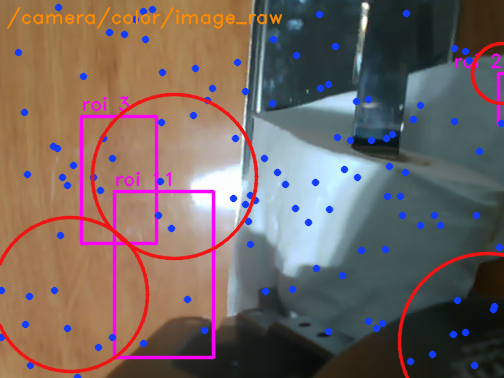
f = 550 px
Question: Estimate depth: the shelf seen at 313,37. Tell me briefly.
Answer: The depth is 11.0 inches.

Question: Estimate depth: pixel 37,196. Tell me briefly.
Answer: I'd say 12.0 inches.

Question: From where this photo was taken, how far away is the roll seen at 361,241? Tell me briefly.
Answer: It's roughly 7.3 inches from the lens.

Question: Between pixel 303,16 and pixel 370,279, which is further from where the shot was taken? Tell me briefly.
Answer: Pixel 303,16, it's more distant.

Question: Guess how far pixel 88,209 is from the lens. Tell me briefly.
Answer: Around 12.0 inches.

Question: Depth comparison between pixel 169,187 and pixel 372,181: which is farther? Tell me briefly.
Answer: Pixel 169,187 is deeper.

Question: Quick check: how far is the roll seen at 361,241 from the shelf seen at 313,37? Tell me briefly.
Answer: Around 5.3 inches.

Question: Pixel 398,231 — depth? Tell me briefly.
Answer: About 7.2 inches from the camera.

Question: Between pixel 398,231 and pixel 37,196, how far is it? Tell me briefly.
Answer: Just about 8.2 inches.

